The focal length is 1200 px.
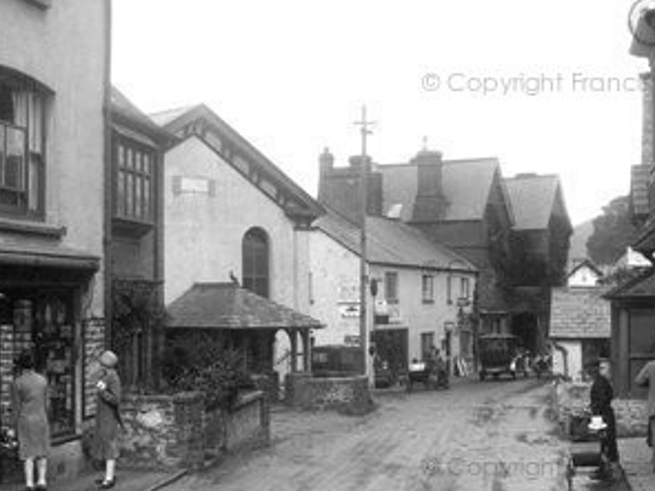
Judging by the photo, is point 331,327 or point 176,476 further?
point 331,327

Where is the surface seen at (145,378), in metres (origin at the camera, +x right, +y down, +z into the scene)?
(-3.30, 2.42, 21.65)

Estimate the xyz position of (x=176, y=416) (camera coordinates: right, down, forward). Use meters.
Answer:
(-2.24, 2.54, 17.76)

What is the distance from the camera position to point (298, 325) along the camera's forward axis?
1221 inches

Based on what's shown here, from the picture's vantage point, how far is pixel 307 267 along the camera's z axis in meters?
37.9

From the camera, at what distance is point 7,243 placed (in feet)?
48.8

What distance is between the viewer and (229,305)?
98.1 ft

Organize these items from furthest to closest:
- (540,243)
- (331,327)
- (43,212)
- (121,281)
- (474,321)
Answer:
(540,243)
(474,321)
(331,327)
(121,281)
(43,212)

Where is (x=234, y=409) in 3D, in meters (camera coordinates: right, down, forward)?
(-1.60, 2.82, 20.58)

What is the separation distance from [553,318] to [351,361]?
685 cm

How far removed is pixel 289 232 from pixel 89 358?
19929mm

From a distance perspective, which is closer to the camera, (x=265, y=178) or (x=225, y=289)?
(x=225, y=289)

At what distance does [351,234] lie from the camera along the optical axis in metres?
46.4

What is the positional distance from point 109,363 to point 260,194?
2060 centimetres

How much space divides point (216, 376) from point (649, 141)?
10644 millimetres

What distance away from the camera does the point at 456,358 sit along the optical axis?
5635cm

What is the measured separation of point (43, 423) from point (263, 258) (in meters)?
22.3

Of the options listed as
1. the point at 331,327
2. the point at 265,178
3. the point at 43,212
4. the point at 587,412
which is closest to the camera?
the point at 43,212

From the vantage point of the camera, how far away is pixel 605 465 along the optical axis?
16709 millimetres

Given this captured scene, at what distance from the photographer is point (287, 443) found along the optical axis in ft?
76.0

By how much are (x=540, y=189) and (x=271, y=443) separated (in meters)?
52.1

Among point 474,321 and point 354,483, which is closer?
point 354,483

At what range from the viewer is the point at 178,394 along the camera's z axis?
1796 centimetres
